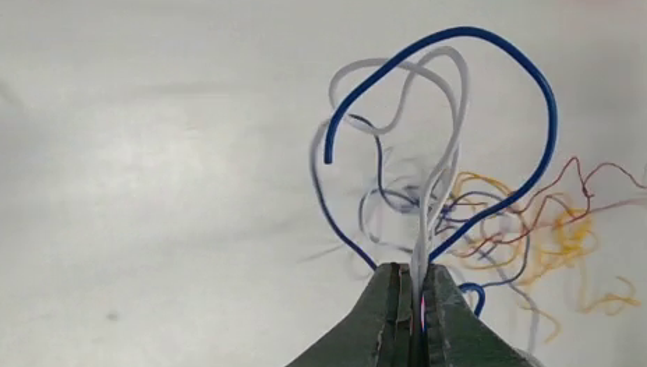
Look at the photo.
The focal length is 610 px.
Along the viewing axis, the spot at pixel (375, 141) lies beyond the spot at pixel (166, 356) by 0.061 m.
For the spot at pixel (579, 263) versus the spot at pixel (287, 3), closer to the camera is the spot at pixel (287, 3).
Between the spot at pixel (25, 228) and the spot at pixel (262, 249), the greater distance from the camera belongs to the spot at pixel (262, 249).
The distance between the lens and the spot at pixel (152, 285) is 0.335 m.
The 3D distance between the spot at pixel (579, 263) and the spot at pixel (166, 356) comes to 0.398 m.
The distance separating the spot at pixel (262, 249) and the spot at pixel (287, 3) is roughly 0.143 m.
